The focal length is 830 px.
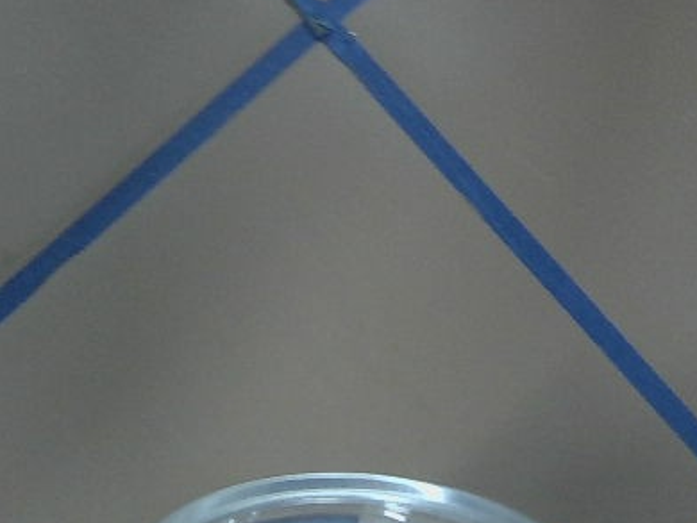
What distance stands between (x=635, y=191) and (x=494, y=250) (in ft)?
0.19

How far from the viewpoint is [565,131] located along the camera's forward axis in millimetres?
323

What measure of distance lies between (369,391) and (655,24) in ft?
0.59

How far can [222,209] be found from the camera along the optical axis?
0.30m

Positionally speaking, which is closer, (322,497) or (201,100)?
(322,497)

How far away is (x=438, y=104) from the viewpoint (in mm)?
317

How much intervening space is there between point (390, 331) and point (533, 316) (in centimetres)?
5.5

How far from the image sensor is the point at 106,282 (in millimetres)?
297

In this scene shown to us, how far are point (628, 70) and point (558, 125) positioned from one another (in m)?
0.04

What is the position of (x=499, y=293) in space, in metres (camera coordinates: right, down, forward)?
(0.056, 0.012, 0.317)

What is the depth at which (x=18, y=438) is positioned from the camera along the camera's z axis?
29.0 centimetres

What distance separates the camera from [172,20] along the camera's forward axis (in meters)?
0.30

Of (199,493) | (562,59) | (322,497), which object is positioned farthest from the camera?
(562,59)

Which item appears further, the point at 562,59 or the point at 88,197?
the point at 562,59

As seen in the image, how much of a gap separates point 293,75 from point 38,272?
11.8 cm

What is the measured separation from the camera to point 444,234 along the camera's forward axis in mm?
315

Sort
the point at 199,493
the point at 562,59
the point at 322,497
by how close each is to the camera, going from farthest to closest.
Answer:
the point at 562,59
the point at 199,493
the point at 322,497

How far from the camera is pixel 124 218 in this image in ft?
0.98

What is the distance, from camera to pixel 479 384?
1.030 feet

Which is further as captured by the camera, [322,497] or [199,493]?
[199,493]

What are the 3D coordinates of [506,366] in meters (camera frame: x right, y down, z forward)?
(0.059, 0.040, 0.316)

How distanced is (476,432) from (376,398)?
0.04 m

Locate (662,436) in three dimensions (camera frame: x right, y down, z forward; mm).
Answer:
(119, 67, 323)
